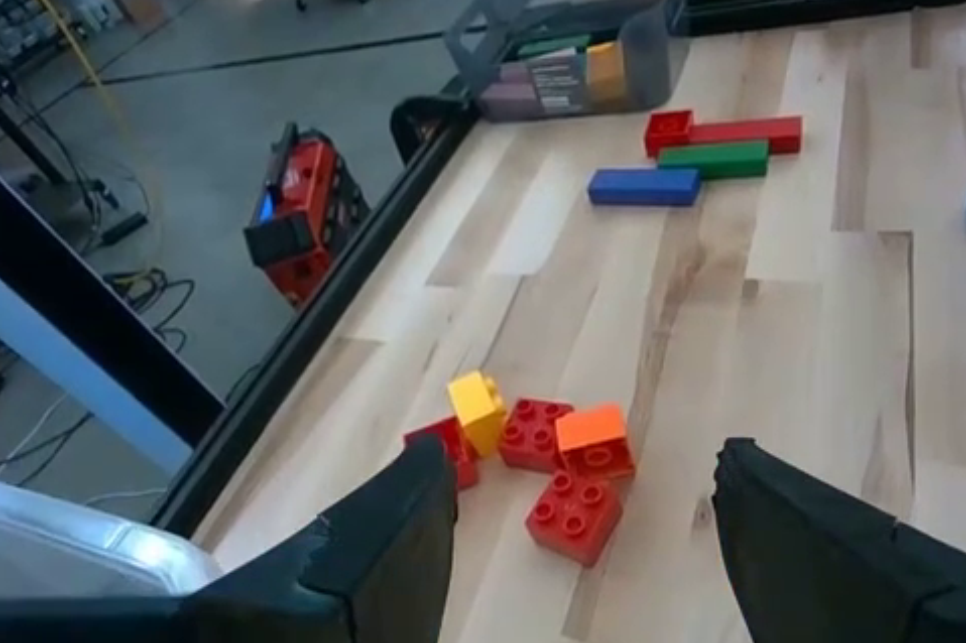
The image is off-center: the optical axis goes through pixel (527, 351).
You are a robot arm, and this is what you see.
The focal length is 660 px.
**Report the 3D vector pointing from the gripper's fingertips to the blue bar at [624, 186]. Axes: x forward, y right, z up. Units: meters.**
[0.348, 0.057, 0.134]

